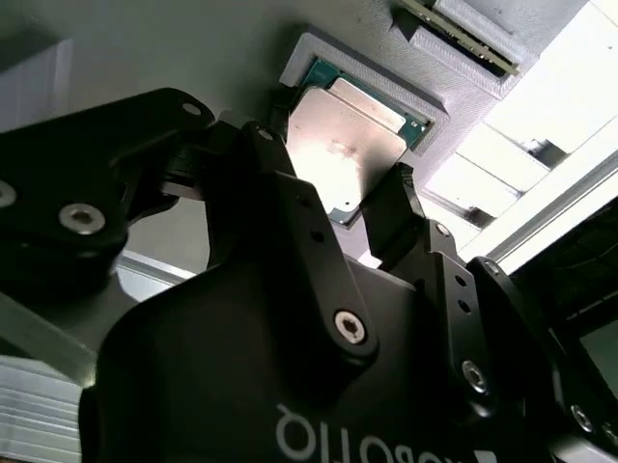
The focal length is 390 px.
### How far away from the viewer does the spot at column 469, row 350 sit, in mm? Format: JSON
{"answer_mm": 83}

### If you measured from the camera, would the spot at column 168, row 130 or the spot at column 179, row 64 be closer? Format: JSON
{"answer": "spot at column 168, row 130"}

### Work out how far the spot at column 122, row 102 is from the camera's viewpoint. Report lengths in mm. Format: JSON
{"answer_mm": 94}

